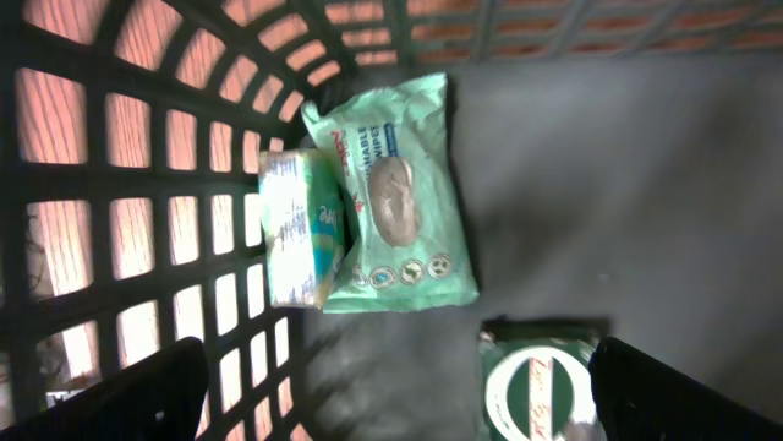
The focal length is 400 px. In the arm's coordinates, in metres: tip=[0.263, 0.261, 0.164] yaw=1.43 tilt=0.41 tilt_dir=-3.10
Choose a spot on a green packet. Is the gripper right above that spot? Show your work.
Green packet: at (404, 273)
Going straight down, the gripper lands at: (408, 275)
Gap right in the picture: about -0.002 m
Gap up in the picture: about 0.001 m
Picture right, in the arm's axes = (cos(yaw), sin(yaw)) = (cos(1.43), sin(1.43)) = (0.140, 0.990)
Picture up, in the arm's axes = (-sin(yaw), cos(yaw)) = (-0.990, 0.140)
Move = gap right * picture right + gap up * picture up = -0.002 * (0.140, 0.990) + 0.001 * (-0.990, 0.140) = (-0.001, -0.002) m
Target = tip + move = (0.263, 0.261) + (-0.001, -0.002) = (0.262, 0.259) m
Distance to move = sqrt((-0.001)^2 + (-0.002)^2) = 0.002 m
Lined up (within 0.02 m)? 0.002 < 0.02, so yes
